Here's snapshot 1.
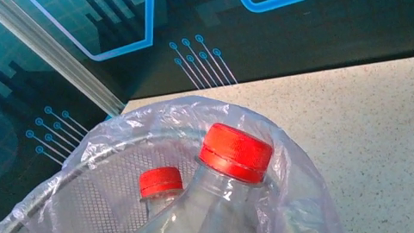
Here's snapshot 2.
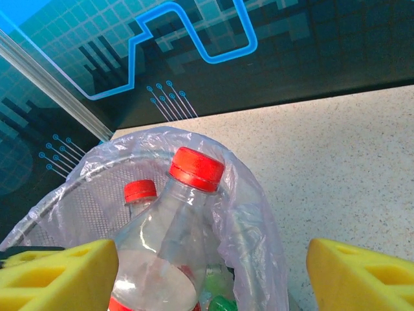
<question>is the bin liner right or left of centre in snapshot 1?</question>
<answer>Left</answer>
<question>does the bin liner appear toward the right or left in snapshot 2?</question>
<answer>Left</answer>
